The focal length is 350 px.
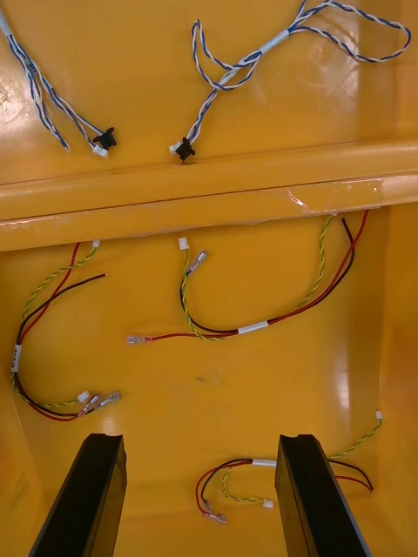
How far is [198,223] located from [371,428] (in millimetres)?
247

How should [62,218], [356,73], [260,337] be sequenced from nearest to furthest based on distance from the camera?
[62,218] → [356,73] → [260,337]

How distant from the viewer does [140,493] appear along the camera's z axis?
307mm

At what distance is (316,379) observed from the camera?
0.914 ft

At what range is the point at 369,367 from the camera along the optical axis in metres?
0.277

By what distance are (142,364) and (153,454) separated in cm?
8.9

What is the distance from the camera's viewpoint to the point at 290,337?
0.874 feet

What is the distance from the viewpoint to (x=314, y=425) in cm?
29.1

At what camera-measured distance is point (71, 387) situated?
0.273m

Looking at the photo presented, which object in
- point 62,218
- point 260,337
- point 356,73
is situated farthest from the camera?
point 260,337

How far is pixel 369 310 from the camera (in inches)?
10.33

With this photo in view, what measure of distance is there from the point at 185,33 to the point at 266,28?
0.049m

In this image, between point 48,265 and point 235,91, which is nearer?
point 235,91

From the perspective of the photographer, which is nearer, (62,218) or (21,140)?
(62,218)

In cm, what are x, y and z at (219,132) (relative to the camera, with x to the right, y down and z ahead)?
(1.1, -9.4, 22.2)

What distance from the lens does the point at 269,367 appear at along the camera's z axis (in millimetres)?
274

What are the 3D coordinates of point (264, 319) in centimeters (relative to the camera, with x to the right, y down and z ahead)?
(4.7, 3.2, 26.1)

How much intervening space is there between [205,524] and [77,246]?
0.271 meters

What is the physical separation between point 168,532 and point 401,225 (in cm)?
32.2

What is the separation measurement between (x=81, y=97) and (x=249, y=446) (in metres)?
0.295

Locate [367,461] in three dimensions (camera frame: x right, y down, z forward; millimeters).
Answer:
(149, 165, 305)

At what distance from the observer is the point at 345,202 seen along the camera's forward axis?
17.5cm

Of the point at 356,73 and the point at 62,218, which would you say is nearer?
the point at 62,218
